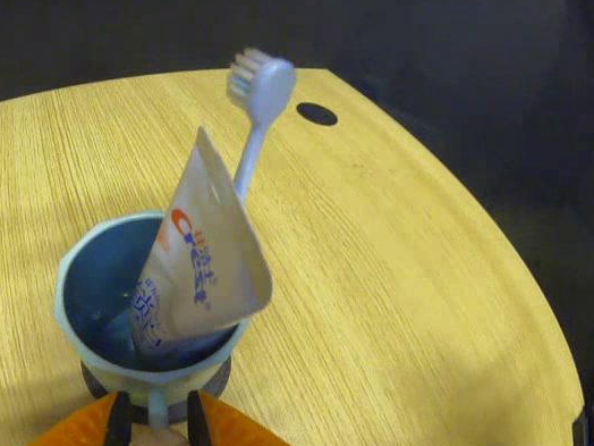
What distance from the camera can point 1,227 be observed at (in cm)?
21.9

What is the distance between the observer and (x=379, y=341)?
0.29 m

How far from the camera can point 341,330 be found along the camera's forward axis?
276mm

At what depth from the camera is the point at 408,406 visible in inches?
10.34

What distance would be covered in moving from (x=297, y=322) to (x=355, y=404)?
0.09 m

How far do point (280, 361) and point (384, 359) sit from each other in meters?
0.10

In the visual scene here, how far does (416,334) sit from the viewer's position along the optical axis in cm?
30.9

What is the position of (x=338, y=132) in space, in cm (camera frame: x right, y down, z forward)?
(5.9, -12.7, 44.7)

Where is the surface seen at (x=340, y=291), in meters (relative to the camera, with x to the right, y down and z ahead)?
(0.038, 0.062, 0.298)

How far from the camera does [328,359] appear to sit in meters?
0.26

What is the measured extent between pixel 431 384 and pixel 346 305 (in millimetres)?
120

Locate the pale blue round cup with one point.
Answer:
[100, 285]

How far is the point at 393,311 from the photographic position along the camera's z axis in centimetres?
31.2

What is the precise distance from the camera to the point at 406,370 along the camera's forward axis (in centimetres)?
28.2
